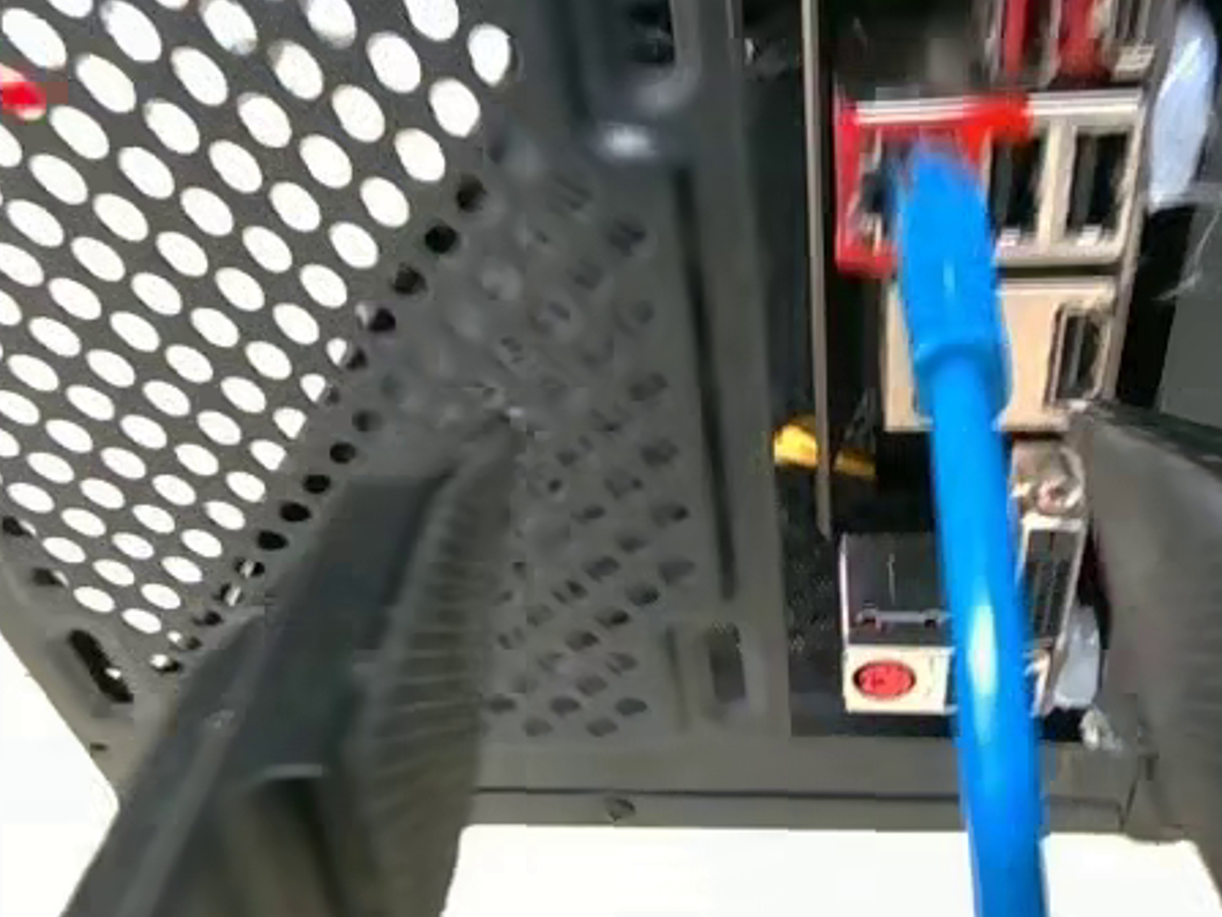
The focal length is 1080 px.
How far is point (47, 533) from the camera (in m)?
0.157
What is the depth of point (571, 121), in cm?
11.4
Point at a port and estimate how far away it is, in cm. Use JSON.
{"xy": [1097, 154], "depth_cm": 11.9}
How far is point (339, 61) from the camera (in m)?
0.111
